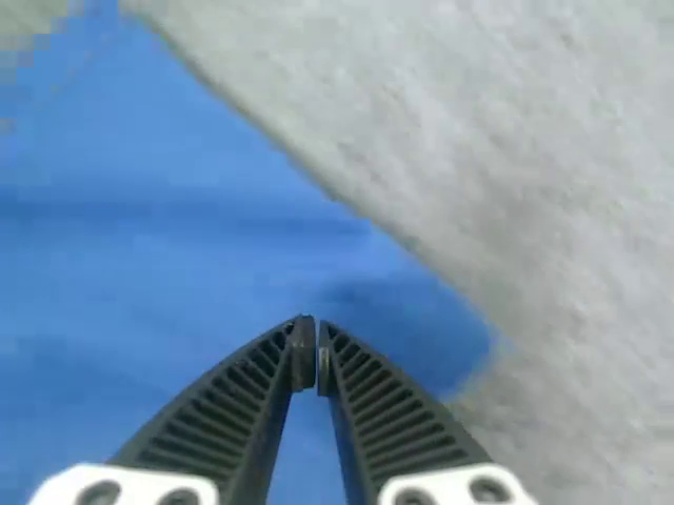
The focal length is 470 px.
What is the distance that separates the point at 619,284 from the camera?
22.3 cm

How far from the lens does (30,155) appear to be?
162 millimetres

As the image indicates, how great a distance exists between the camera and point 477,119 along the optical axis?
0.208 metres

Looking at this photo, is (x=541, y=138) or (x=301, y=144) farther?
(x=541, y=138)

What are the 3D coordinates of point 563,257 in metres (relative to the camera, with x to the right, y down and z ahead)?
(0.099, 0.002, 0.217)

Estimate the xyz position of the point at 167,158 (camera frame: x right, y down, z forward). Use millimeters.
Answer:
(-65, -35, 174)

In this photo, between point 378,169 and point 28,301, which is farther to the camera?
point 378,169

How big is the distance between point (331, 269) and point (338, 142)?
0.052 m

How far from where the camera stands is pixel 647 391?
225 mm

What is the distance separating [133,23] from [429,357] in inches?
6.71

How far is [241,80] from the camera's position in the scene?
182 millimetres

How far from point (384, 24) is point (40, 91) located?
0.132 m

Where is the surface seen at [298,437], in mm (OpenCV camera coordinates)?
(-18, 68, 176)

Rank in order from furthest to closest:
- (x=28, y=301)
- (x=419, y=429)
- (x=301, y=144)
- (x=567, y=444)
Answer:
1. (x=567, y=444)
2. (x=301, y=144)
3. (x=28, y=301)
4. (x=419, y=429)

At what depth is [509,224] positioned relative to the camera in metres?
0.210

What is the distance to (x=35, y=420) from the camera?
0.158m

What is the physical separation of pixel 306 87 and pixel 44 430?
0.155 metres

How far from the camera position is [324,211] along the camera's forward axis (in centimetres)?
18.7

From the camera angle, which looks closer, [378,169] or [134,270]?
[134,270]

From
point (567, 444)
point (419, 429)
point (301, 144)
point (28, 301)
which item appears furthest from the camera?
point (567, 444)

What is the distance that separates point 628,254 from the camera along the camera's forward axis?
22.5 centimetres

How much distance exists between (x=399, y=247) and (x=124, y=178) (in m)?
0.107

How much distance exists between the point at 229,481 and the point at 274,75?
0.152 m
